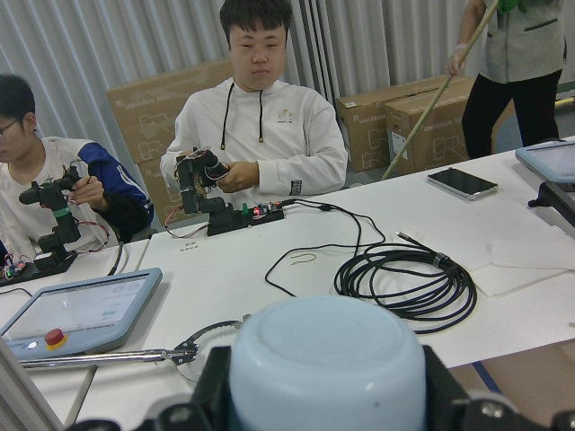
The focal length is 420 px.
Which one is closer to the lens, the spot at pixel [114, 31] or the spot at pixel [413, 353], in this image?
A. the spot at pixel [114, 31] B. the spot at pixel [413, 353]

B

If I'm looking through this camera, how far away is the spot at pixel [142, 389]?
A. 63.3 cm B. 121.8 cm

A

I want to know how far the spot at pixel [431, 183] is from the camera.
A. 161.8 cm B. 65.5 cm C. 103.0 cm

C

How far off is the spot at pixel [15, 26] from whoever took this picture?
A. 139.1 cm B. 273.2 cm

B

